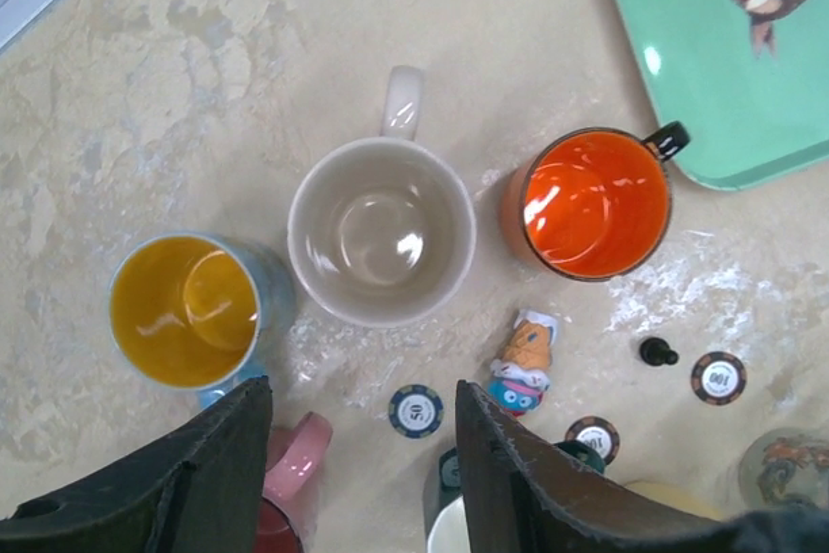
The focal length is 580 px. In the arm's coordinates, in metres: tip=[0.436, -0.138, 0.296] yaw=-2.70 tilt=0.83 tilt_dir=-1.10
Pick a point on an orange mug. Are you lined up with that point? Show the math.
Orange mug: pixel (585, 203)
Going straight down, the gripper lands at: (390, 324)
Offset right in the image ~ 0.138 m
Offset up in the image ~ 0.086 m
Image right, in the arm's axes = (cos(yaw), sin(yaw)) = (cos(-2.70), sin(-2.70)) = (-0.904, -0.427)
Image up, in the arm's axes = (-sin(yaw), cos(yaw)) = (0.427, -0.904)
Move = offset right * image right + offset up * image up = 0.138 * (-0.904, -0.427) + 0.086 * (0.427, -0.904) = (-0.088, -0.137) m
Goal = tip + move = (0.436, -0.138) + (-0.088, -0.137) = (0.348, -0.275) m
Length of the move = sqrt((-0.088)**2 + (-0.137)**2) = 0.163 m
Lined up (within 0.02 m)? 0.163 >= 0.02, so no
